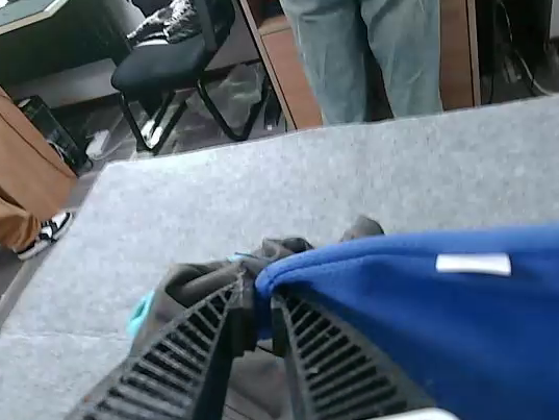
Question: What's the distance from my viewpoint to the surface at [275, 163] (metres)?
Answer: Somewhere near 0.582 metres.

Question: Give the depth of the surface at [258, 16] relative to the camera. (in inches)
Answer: The depth is 57.8 inches.

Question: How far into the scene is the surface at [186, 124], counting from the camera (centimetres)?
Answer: It's 223.1 centimetres away.

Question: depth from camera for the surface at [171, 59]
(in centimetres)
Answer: Roughly 185.2 centimetres.

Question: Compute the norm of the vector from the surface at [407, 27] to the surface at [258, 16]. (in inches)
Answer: Somewhere around 23.3 inches.

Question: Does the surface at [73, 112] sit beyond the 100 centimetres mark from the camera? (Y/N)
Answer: Y

